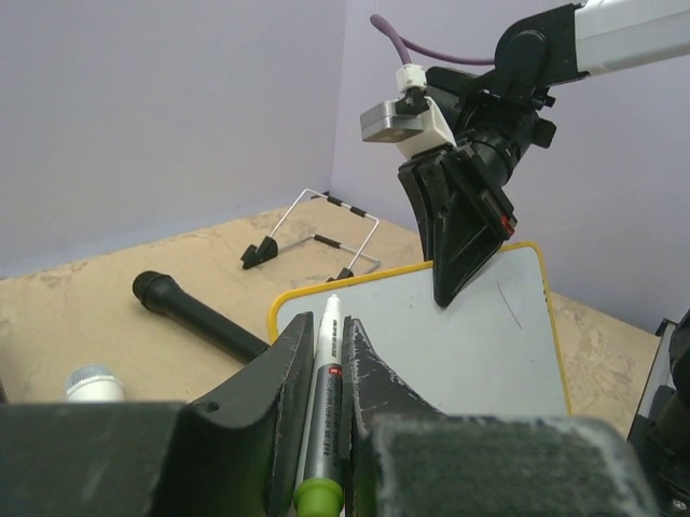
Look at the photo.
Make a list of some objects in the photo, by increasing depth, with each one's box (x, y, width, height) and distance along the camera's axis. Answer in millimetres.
black microphone: [133, 271, 135, 91], 511 mm
metal wire stand: [240, 188, 141, 93], 656 mm

